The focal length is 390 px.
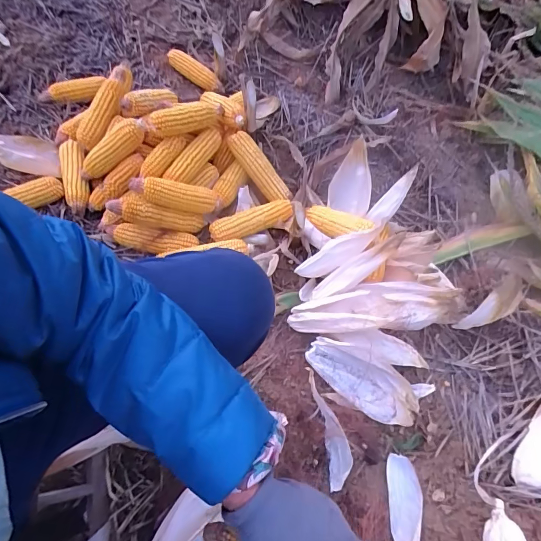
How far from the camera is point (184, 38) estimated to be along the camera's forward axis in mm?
1306

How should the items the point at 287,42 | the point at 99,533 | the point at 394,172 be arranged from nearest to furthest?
the point at 99,533 → the point at 394,172 → the point at 287,42

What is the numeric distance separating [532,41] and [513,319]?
0.894m

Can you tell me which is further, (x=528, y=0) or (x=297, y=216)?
(x=528, y=0)

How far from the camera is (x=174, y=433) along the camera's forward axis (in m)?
0.284

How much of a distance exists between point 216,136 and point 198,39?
0.628 m

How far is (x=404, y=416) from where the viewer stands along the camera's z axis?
674 mm

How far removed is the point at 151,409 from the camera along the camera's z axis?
0.285m

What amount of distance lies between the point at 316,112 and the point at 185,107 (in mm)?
404

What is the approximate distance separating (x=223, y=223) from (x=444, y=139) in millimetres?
668

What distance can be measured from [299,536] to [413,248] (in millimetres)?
625

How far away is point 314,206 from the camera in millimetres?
897

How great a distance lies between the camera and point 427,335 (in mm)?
781

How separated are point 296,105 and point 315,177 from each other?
28.6cm

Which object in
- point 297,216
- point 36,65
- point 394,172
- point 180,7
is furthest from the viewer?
point 180,7

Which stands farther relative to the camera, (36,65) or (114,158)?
(36,65)

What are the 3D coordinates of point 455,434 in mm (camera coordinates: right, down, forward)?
(324, 288, 676)

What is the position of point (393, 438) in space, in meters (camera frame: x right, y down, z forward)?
(0.219, 0.298, 0.686)

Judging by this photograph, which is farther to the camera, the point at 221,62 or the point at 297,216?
the point at 221,62

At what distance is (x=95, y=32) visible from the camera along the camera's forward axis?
130.5cm

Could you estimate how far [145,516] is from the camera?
0.581 metres

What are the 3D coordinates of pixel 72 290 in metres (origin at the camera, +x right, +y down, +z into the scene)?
(-0.140, 0.014, 0.272)

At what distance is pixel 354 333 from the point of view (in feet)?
2.348
